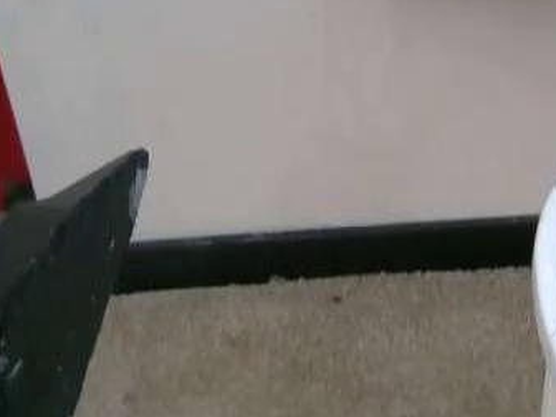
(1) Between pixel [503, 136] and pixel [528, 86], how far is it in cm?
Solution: ~4.6 cm.
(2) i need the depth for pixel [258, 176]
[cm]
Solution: ~59.0 cm.
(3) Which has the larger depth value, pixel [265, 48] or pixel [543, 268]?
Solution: Pixel [265, 48].
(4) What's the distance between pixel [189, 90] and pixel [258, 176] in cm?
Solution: ~10.3 cm.
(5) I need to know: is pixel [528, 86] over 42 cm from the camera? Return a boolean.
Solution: True
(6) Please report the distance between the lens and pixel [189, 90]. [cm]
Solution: ~55.2 cm.
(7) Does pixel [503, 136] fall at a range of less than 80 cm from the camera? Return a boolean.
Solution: True
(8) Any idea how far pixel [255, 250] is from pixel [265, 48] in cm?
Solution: ~18.3 cm.
